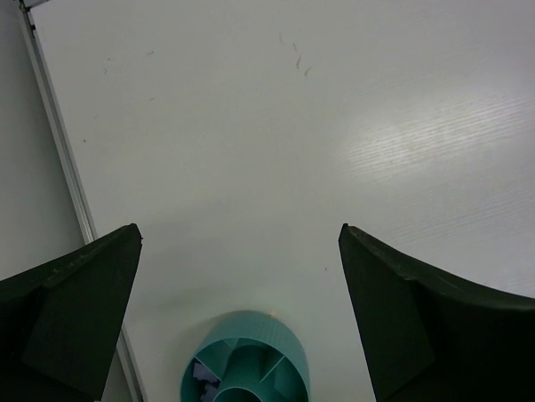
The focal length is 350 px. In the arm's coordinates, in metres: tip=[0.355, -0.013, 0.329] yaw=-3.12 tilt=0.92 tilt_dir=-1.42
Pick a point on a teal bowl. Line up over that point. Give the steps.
Teal bowl: pixel (246, 366)
Spot straight below the gripper: (288, 210)
Error right in the image ~ -0.046 m
Error up in the image ~ -0.178 m
Image right, in the arm's axes = (cos(yaw), sin(yaw)) = (cos(-3.12), sin(-3.12)) = (-1.000, -0.022)
Image up, in the arm's axes = (-sin(yaw), cos(yaw)) = (0.022, -1.000)
Move = error right * image right + error up * image up = -0.046 * (-1.000, -0.022) + (-0.178) * (0.022, -1.000) = (0.042, 0.179) m
New position = tip + move = (0.355, -0.013) + (0.042, 0.179) = (0.397, 0.166) m
Length of the move = sqrt(0.042**2 + 0.179**2) = 0.184 m
Lined up already (within 0.02 m)? 0.184 >= 0.02, so no
